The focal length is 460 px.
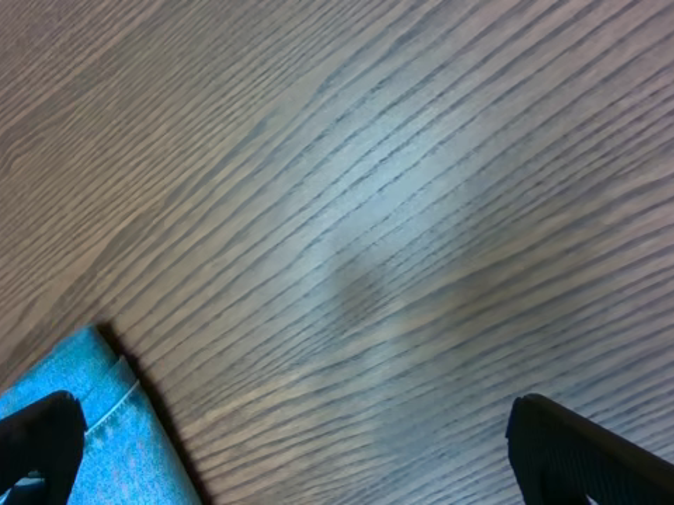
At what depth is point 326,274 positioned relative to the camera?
0.241m

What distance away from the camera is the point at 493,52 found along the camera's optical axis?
0.217m

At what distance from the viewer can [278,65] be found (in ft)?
0.779

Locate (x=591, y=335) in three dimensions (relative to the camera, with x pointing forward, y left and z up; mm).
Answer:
(218, -116, -38)

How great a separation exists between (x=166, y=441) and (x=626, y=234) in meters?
0.264

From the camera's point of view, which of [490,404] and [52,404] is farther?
[490,404]

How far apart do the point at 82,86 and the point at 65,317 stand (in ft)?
0.477

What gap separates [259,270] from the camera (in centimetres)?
24.8

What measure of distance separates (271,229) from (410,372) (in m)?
0.104

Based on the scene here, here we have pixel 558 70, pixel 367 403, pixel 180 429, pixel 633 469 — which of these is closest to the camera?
pixel 633 469

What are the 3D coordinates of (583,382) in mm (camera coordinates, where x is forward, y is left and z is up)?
(220, -113, -60)

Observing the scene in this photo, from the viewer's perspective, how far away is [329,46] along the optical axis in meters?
0.232

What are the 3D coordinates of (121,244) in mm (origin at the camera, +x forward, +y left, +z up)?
(264, 130, 5)

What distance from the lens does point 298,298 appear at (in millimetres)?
245

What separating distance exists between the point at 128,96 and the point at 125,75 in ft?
0.041

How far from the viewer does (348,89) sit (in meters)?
0.231

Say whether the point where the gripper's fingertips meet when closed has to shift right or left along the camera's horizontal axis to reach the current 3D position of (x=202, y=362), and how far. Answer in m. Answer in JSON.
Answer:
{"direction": "left", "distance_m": 0.069}

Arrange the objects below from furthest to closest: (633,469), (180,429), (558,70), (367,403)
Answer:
(180,429), (367,403), (558,70), (633,469)

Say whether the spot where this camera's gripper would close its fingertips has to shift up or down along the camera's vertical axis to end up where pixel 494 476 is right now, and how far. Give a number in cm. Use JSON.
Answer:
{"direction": "down", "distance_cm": 7.6}

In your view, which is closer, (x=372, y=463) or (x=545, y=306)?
(x=545, y=306)

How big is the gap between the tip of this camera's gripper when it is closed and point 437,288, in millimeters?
148

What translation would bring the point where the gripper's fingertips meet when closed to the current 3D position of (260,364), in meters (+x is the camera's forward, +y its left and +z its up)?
(0.157, 0.034, -0.028)

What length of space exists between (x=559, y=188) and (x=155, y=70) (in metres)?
0.222

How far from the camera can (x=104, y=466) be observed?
0.886ft

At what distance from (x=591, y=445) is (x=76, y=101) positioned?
0.301 meters

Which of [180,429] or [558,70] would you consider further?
[180,429]

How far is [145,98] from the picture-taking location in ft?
0.835
